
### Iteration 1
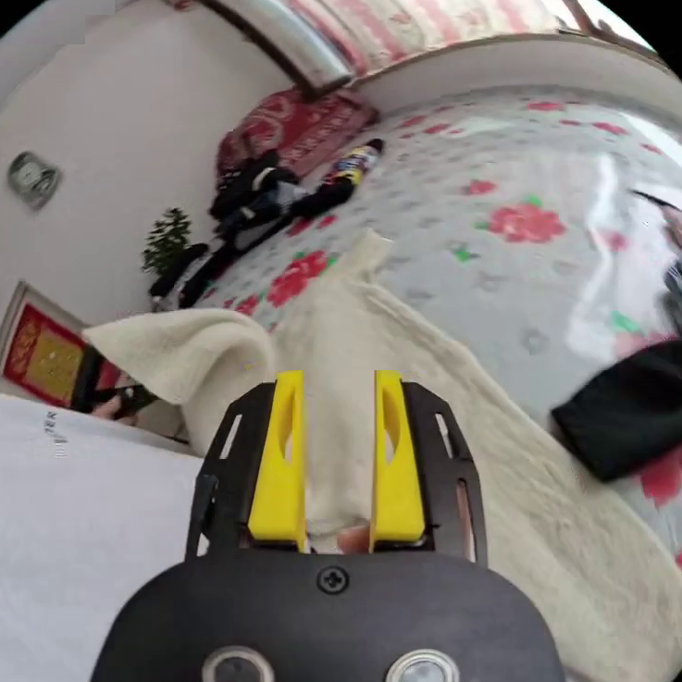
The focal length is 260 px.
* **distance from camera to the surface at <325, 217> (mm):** 908
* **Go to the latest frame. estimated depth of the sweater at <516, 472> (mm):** 219

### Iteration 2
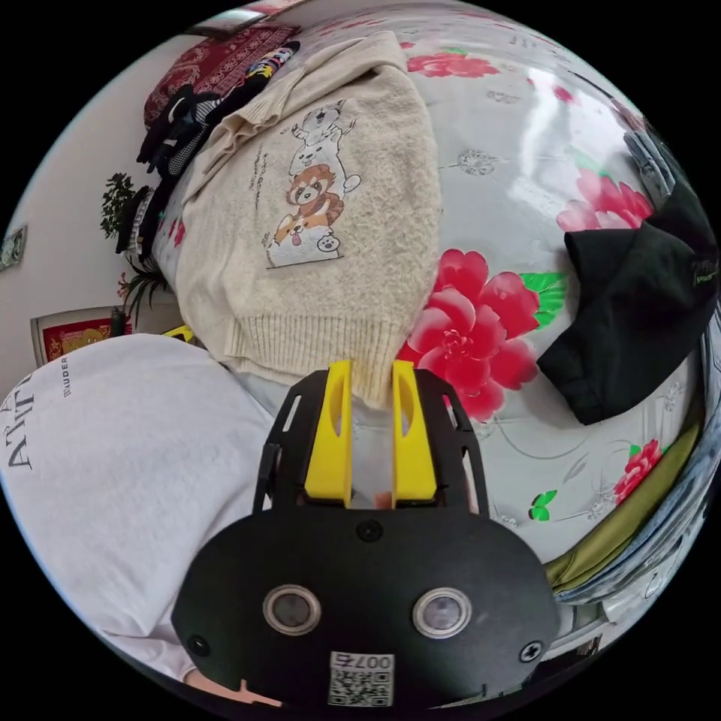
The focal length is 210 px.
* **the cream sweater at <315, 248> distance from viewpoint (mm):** 196
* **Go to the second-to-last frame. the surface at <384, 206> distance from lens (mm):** 719
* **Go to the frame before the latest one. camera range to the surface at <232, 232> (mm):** 1138
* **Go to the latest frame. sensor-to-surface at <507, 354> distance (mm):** 146
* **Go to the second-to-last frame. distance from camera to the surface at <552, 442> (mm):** 214
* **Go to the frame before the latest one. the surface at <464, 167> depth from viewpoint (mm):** 647
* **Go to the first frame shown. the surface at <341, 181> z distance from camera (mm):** 914
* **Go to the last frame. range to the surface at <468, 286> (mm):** 152
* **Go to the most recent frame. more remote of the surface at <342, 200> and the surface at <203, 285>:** surface at <203, 285>
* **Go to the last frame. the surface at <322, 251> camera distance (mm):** 194
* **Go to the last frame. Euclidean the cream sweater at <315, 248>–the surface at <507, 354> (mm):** 206
